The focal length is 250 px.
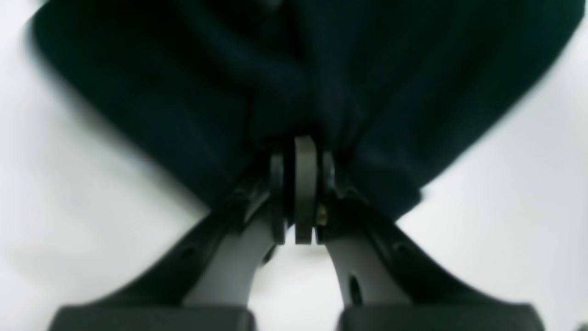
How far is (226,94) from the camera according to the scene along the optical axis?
117 mm

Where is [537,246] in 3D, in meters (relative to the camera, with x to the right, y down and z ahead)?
(0.143, 0.047, 0.147)

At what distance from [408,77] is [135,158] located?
14.3cm

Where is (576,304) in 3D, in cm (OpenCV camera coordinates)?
(17.3, 8.5, 15.0)

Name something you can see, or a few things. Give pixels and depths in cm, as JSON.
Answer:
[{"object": "T-shirt", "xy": [184, 92], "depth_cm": 11.7}]

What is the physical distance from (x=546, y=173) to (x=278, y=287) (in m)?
0.171

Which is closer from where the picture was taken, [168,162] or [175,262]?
[175,262]

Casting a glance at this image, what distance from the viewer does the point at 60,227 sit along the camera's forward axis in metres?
0.130

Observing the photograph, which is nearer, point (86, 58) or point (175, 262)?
point (175, 262)

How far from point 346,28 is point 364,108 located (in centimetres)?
3.6

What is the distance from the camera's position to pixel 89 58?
0.115 metres

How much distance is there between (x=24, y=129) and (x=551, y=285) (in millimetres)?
311

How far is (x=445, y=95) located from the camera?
122mm

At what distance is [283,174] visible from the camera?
3.67 inches

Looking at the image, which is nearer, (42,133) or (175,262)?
(175,262)

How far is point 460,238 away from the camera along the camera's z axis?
0.473 ft

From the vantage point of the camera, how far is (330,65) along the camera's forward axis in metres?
0.110

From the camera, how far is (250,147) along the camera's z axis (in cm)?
11.7
